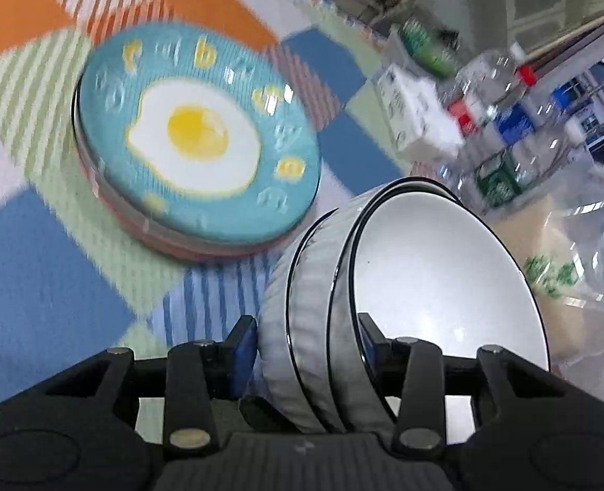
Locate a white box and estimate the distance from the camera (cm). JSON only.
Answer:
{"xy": [417, 113], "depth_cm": 49.7}

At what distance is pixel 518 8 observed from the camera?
1.58m

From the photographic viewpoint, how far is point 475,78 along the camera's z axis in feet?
1.74

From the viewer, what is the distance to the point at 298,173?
1.035 feet

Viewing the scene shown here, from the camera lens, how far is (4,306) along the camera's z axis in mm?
177

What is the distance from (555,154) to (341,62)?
0.33 metres

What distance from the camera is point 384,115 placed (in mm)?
538

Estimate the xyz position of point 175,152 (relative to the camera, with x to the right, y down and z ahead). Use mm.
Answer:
(-90, -66, 264)

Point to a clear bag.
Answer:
[576,272]

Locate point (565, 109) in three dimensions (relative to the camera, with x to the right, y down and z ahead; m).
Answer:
(0.358, -0.182, 0.420)

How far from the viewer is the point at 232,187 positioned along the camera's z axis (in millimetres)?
285

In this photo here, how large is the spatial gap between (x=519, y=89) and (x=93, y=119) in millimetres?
531

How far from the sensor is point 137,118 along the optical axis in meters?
0.25

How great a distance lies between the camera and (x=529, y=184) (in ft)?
1.46

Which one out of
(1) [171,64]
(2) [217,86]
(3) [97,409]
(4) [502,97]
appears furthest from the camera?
(4) [502,97]

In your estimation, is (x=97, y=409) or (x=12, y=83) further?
(x=12, y=83)

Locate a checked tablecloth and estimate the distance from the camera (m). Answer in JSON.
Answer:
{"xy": [9, 277], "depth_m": 0.184}

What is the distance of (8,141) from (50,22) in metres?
0.14

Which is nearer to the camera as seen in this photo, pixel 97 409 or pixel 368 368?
pixel 97 409

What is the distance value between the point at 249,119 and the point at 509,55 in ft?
1.45
